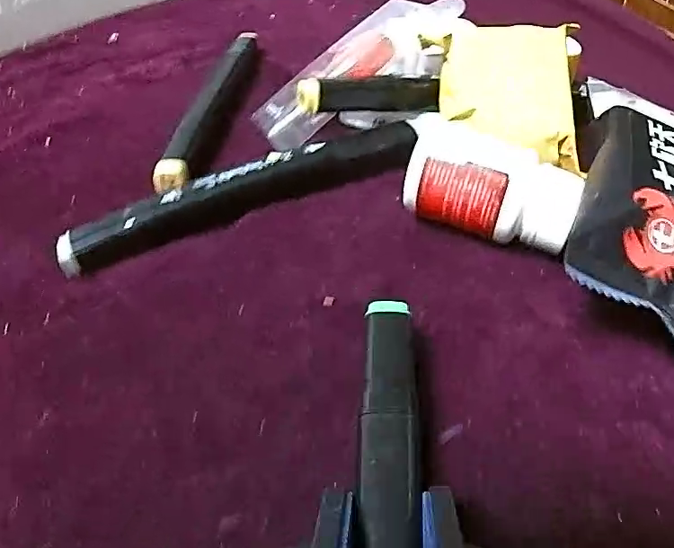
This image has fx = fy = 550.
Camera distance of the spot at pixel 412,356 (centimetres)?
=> Roughly 14.2 cm.
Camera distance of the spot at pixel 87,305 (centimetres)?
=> Roughly 17.3 cm.
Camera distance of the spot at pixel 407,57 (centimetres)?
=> Roughly 22.6 cm.
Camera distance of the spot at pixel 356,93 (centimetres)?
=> Roughly 20.8 cm.
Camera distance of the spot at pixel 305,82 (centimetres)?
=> Roughly 20.5 cm.
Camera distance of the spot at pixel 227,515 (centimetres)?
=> Roughly 12.2 cm.
